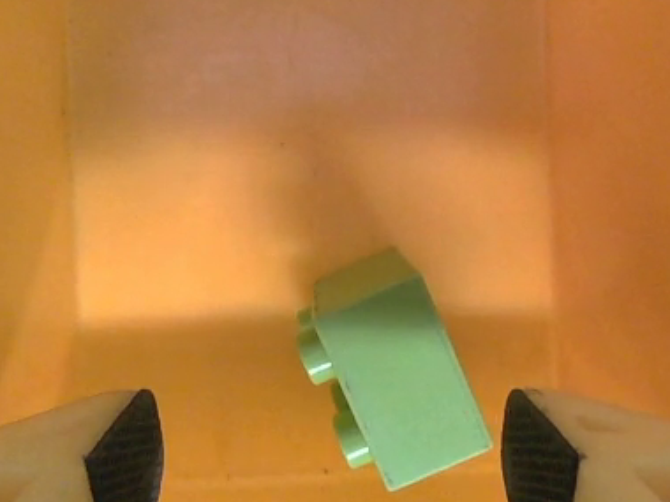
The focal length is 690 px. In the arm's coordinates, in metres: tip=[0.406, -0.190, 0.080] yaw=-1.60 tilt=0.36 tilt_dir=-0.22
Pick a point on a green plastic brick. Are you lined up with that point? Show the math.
Green plastic brick: pixel (374, 339)
Spot straight below the gripper: (321, 355)
Offset right in the image ≈ 0.010 m
Offset up in the image ≈ 0.002 m
Image right, in the arm's axes = (cos(yaw), sin(yaw)) = (cos(-1.60), sin(-1.60)) = (-0.029, -1.000)
Image up, in the arm's axes = (-sin(yaw), cos(yaw)) = (1.000, -0.029)
Move = offset right × image right + offset up × image up = 0.010 × (-0.029, -1.000) + 0.002 × (1.000, -0.029) = (0.002, -0.010) m
Target = tip + move = (0.406, -0.190) + (0.002, -0.010) = (0.408, -0.200) m
Distance to move = √(0.002² + (-0.010)²) = 0.010 m
Lined up (within 0.02 m)? 0.010 < 0.02, so yes
